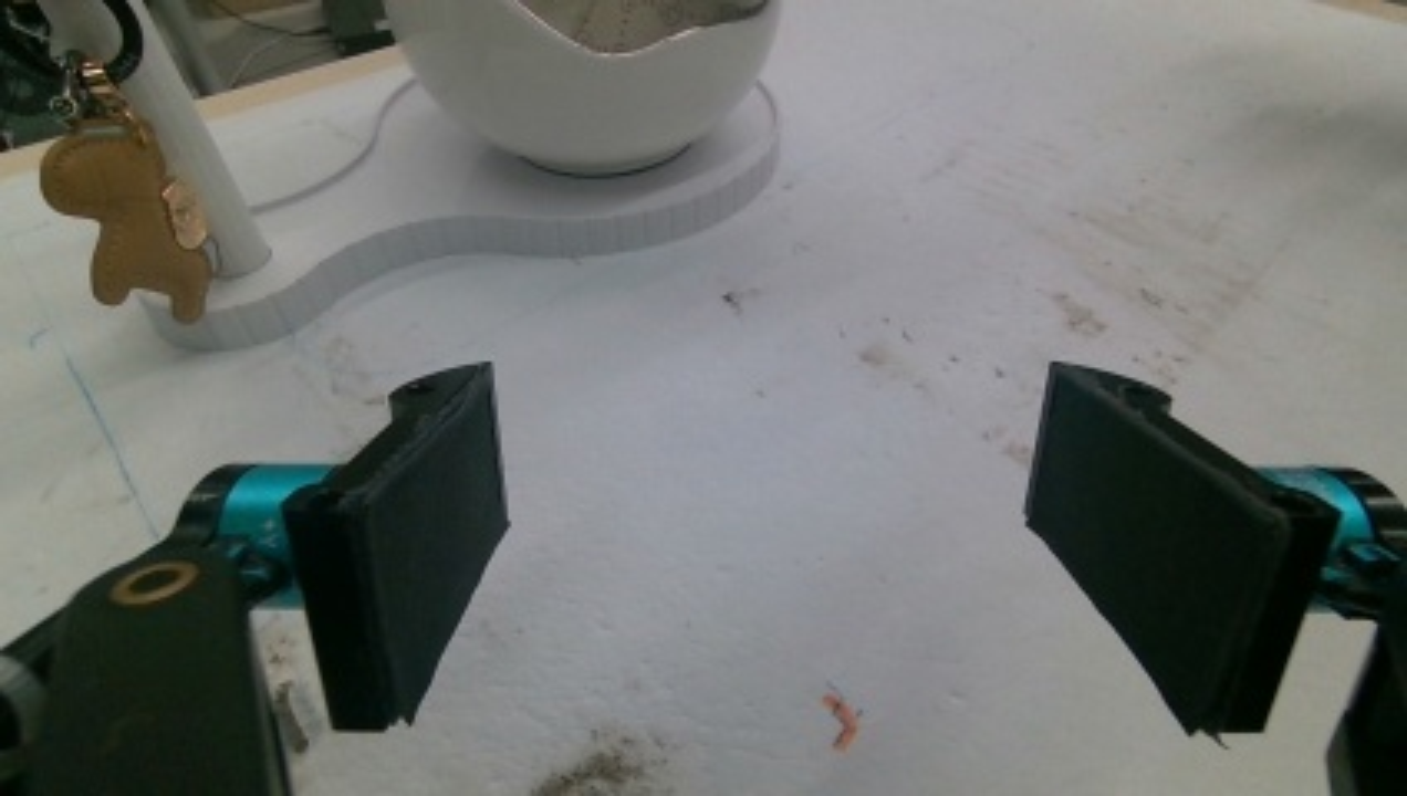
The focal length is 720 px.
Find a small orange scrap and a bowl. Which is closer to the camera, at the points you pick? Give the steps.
Small orange scrap: at (844, 718), depth: about 14.9 cm
Bowl: at (579, 84), depth: about 21.7 cm
Depths: 14.9 < 21.7
Answer: small orange scrap
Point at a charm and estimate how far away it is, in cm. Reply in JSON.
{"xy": [127, 217], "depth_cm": 17.9}
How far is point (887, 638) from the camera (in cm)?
16.1
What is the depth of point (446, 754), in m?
0.142
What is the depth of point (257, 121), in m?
0.308
